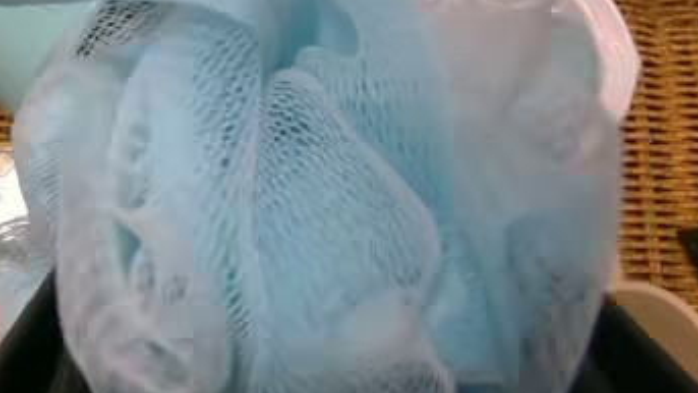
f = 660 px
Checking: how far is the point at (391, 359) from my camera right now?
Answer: Close to 0.074m.
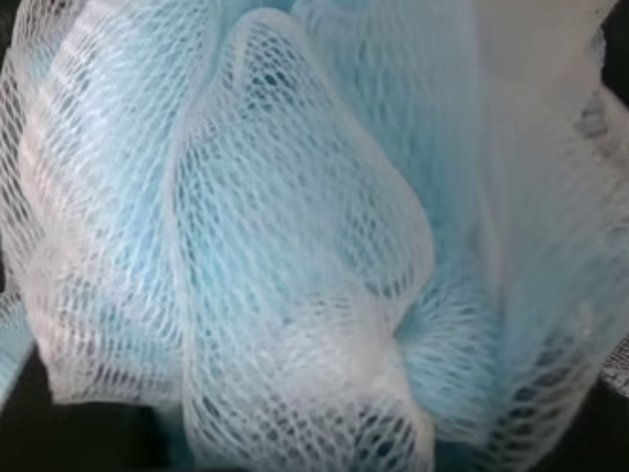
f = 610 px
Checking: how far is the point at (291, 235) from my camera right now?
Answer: Close to 0.069m.
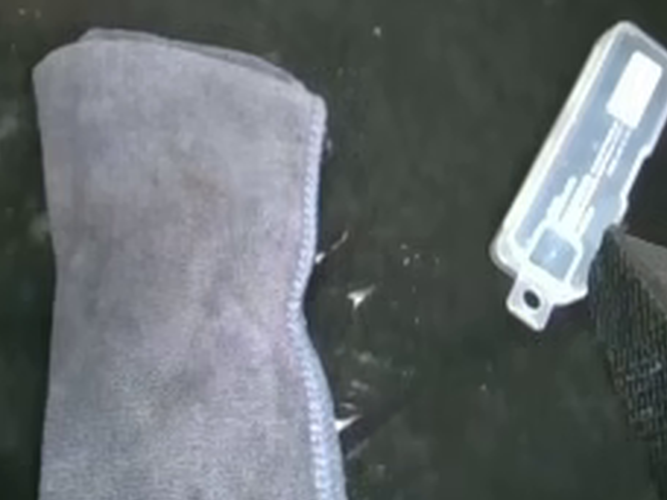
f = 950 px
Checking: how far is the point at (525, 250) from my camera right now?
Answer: Close to 0.358m.
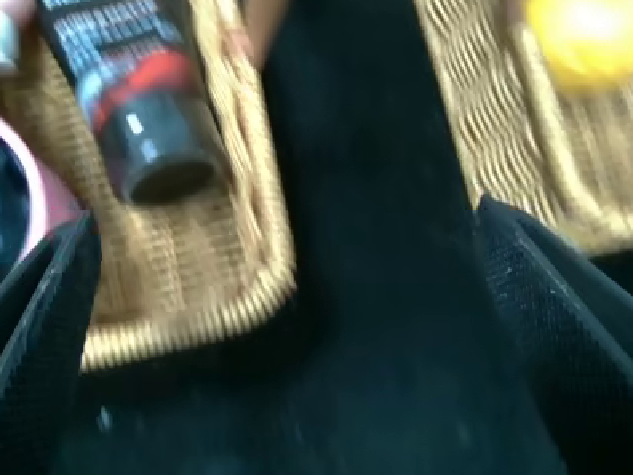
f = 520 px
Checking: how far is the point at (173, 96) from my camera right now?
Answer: Close to 0.197m.
